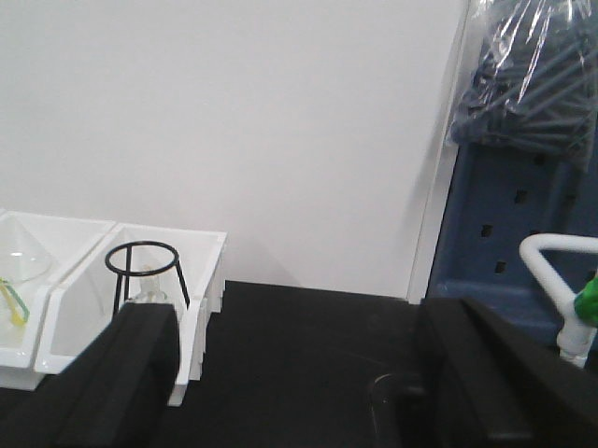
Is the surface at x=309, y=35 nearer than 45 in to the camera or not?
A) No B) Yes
B
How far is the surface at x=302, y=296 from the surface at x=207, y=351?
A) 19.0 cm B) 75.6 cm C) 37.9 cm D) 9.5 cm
A
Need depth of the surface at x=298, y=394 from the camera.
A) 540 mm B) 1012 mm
A
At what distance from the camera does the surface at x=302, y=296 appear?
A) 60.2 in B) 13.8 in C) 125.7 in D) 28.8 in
D
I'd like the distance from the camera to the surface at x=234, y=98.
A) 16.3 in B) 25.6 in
B
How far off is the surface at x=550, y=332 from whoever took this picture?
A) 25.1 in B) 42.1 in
A
